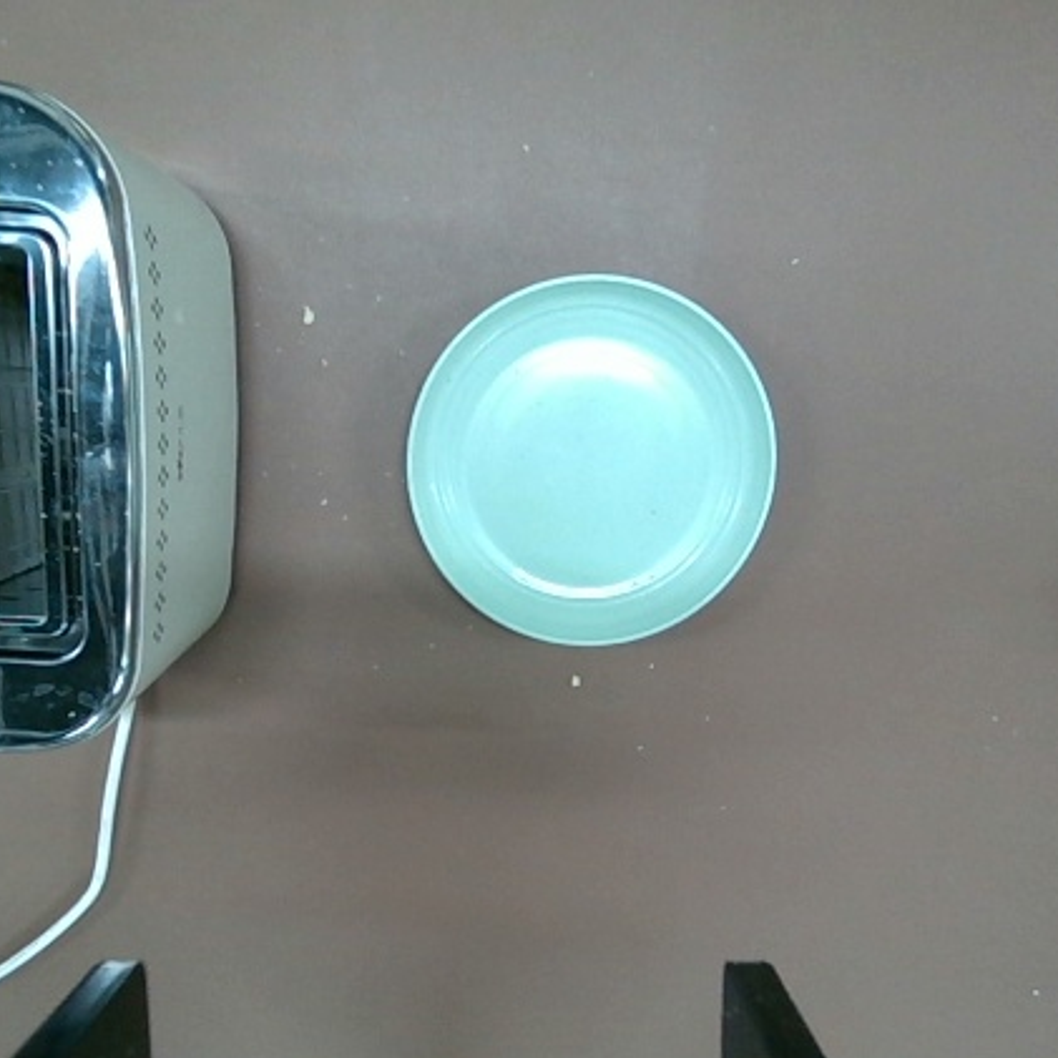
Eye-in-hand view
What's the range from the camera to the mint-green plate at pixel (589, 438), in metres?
approximately 0.535 metres
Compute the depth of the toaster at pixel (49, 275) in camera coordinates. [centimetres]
approximately 34.1 centimetres
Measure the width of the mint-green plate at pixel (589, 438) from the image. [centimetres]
approximately 19.7 centimetres
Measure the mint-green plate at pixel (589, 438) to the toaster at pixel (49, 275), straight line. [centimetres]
approximately 28.5 centimetres
